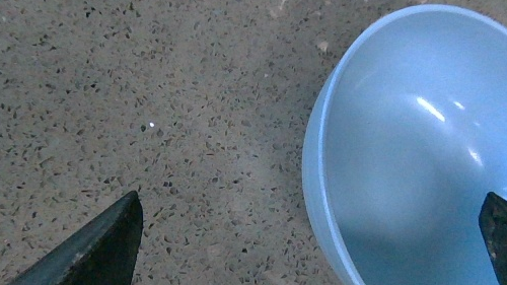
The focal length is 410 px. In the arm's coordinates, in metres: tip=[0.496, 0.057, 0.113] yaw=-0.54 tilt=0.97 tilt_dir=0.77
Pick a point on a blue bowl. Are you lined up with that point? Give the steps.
Blue bowl: at (442, 177)
Spot straight below the gripper: (223, 238)
Error right in the image: about 0.115 m
Error up in the image: about 0.036 m
Image right, in the arm's axes = (cos(yaw), sin(yaw)) = (cos(-0.54), sin(-0.54)) = (0.858, -0.514)
Image up, in the arm's axes = (-sin(yaw), cos(yaw)) = (0.514, 0.858)
Move = error right * image right + error up * image up = 0.115 * (0.858, -0.514) + 0.036 * (0.514, 0.858) = (0.117, -0.028) m
Target = tip + move = (0.496, 0.057) + (0.117, -0.028) = (0.613, 0.029) m
Distance to move = sqrt(0.117^2 + (-0.028)^2) = 0.120 m
Lined up (within 0.02 m)? 0.120 >= 0.02, so no
